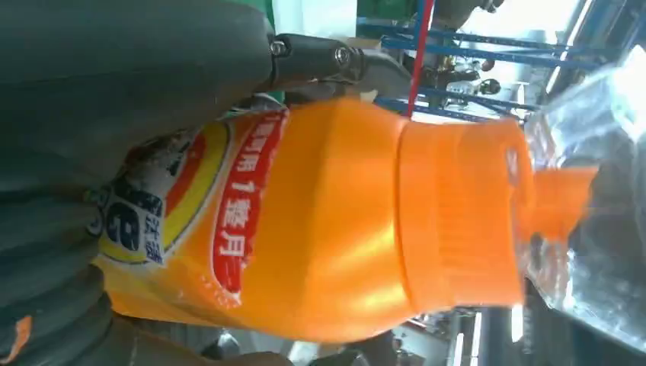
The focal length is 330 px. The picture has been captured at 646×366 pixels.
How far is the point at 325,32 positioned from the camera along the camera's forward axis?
94.4cm
